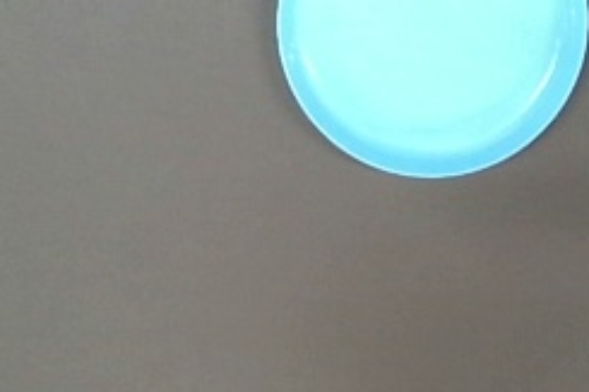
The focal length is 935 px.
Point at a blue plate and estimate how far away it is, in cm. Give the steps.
Position in the image: (433, 20)
Endpoints: (277, 23), (587, 23)
Span in pixels = 587 - 277 = 310 px
Real span ~ 18.6 cm
Distance = focal length * real span / span in pixels = 935 * 18.6 / 310 = 56.1 cm
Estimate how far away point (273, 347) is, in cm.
62.4
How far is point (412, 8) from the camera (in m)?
0.565
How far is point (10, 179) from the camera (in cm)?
60.2
